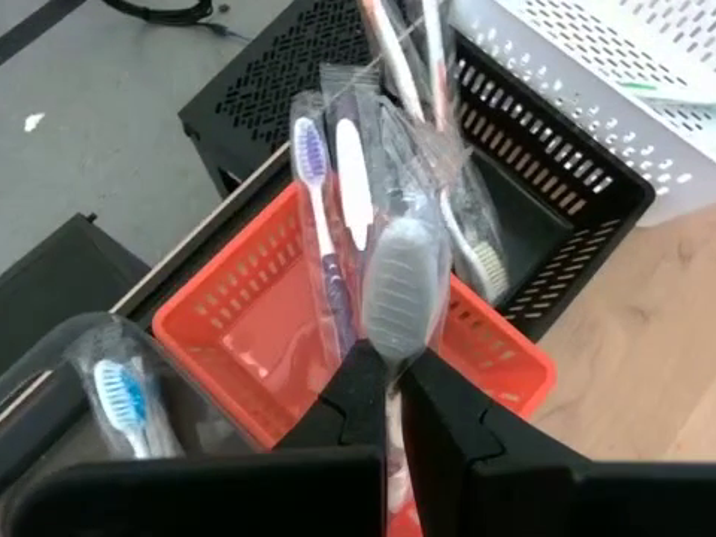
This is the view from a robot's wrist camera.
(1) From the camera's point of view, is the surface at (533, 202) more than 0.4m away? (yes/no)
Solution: no
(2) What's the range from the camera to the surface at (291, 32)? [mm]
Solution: I'd say 643mm.
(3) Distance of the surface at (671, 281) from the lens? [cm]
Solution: Approximately 29.1cm.
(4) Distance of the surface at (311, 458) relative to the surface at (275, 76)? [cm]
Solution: I get 65.2cm.
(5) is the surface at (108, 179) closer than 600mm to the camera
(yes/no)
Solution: no
